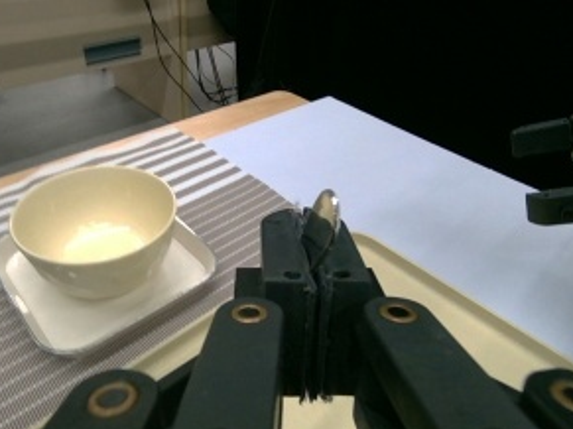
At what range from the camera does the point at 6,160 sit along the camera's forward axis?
1.472 meters

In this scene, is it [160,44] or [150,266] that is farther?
[160,44]

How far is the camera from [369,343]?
71mm

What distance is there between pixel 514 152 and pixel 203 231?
28.3 cm

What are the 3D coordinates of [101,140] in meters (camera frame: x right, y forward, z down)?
(-0.737, 1.652, -0.294)

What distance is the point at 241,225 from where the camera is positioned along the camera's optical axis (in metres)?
0.424

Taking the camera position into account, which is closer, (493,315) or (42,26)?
(493,315)

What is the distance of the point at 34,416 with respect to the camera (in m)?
0.254

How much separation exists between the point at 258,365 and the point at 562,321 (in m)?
0.394

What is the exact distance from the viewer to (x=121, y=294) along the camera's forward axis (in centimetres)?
32.1

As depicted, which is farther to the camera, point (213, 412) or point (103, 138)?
point (103, 138)

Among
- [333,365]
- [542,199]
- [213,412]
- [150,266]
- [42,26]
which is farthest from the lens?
[42,26]

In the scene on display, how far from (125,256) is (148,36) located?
4.798ft

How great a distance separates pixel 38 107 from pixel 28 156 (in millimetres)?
418

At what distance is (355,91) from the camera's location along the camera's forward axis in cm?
140.2

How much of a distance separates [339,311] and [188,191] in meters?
0.397

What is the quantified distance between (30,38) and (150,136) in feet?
3.338

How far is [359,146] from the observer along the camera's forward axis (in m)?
0.582

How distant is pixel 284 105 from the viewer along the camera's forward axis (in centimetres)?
70.0

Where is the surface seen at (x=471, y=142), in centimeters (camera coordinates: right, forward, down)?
(48.2, 115.8, -18.8)

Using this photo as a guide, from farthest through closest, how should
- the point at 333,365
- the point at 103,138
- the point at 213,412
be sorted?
the point at 103,138 → the point at 333,365 → the point at 213,412

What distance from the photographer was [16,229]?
0.295m

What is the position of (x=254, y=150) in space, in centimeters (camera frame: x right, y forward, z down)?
(-4.1, 54.2, -8.1)
